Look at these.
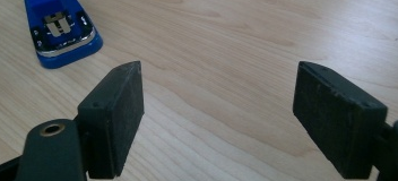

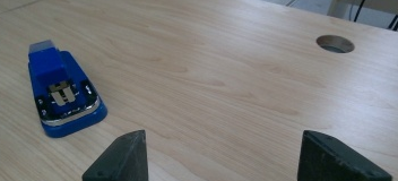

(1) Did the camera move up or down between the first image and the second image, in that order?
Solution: up
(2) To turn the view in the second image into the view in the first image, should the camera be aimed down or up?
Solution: down
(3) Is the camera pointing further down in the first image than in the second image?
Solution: yes
